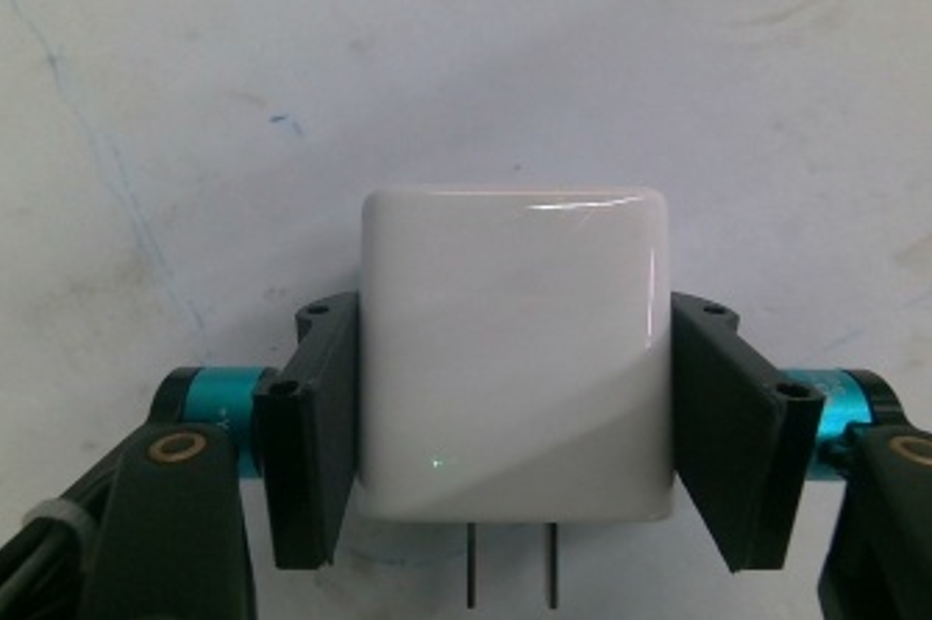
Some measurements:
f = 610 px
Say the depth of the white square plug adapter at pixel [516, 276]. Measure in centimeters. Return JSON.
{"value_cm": 8.4}

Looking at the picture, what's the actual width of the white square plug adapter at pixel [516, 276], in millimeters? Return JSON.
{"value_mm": 43}

